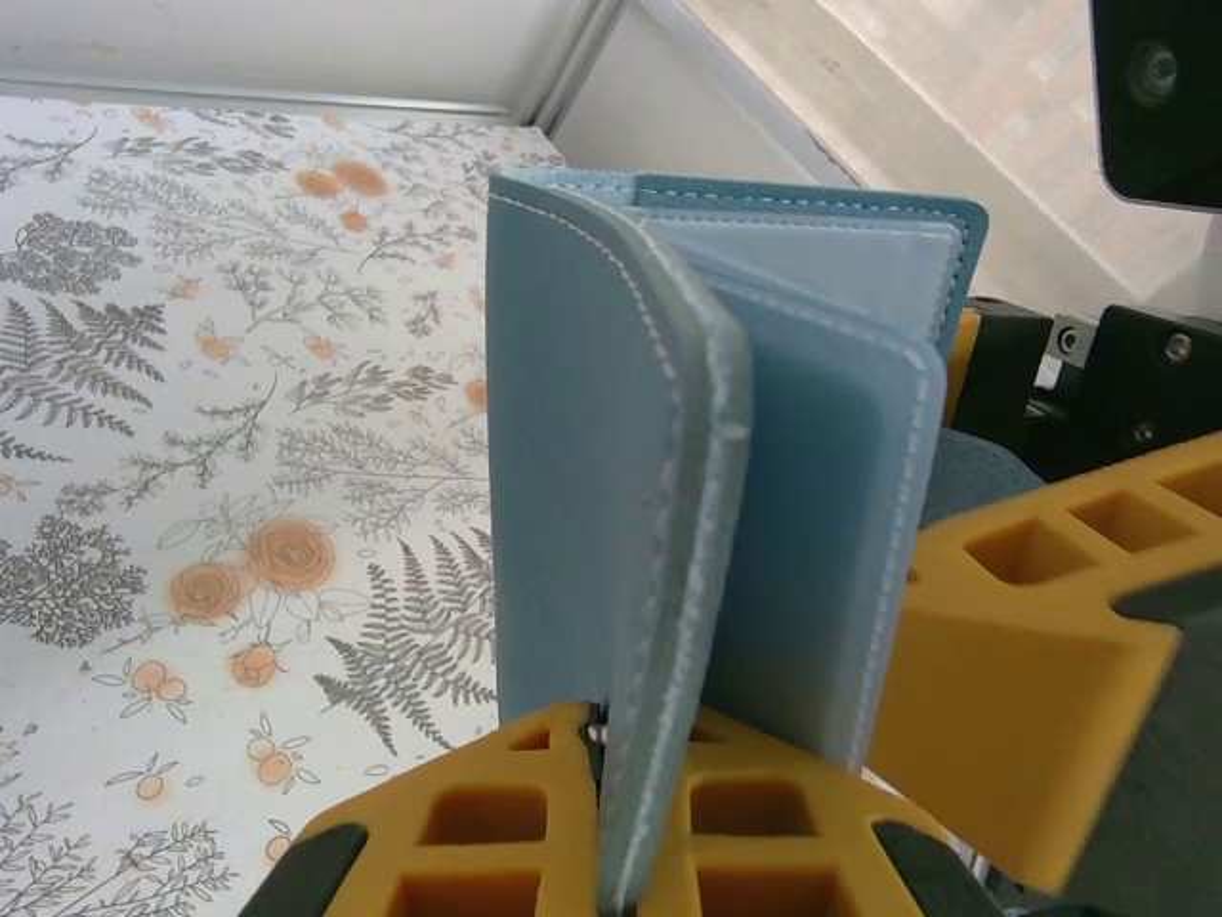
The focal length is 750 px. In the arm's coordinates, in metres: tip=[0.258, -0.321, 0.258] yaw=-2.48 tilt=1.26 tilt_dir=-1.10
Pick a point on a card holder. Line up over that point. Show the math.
Card holder: at (718, 373)
Spot straight below the gripper: (618, 738)
Offset right in the image ≈ -0.024 m (measured in the arm's xy plane; from this camera angle, the point appears right of the landing spot)
Offset up in the image ≈ 0.001 m
Image right, in the arm's axes = (cos(yaw), sin(yaw)) = (cos(-2.48), sin(-2.48)) = (-0.789, -0.614)
Image up, in the arm's axes = (-sin(yaw), cos(yaw)) = (0.614, -0.789)
Move = offset right * image right + offset up * image up = -0.024 * (-0.789, -0.614) + 0.001 * (0.614, -0.789) = (0.020, 0.014) m
New position = tip + move = (0.258, -0.321) + (0.020, 0.014) = (0.278, -0.307) m
Length of the move = sqrt(0.020^2 + 0.014^2) = 0.024 m
Lined up before moving (within 0.02 m)? 0.024 >= 0.02, so no
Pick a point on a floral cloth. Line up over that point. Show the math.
Floral cloth: at (249, 574)
Spot straight below the gripper: (618, 738)
Offset right in the image ≈ -0.049 m
Offset up in the image ≈ 0.159 m
Image right, in the arm's axes = (cos(yaw), sin(yaw)) = (cos(-2.48), sin(-2.48)) = (-0.789, -0.614)
Image up, in the arm's axes = (-sin(yaw), cos(yaw)) = (0.614, -0.789)
Move = offset right * image right + offset up * image up = -0.049 * (-0.789, -0.614) + 0.159 * (0.614, -0.789) = (0.136, -0.095) m
New position = tip + move = (0.258, -0.321) + (0.136, -0.095) = (0.394, -0.416) m
Length of the move = sqrt(0.136^2 + (-0.095)^2) = 0.166 m
Lined up before moving (within 0.02 m)? 0.166 >= 0.02, so no
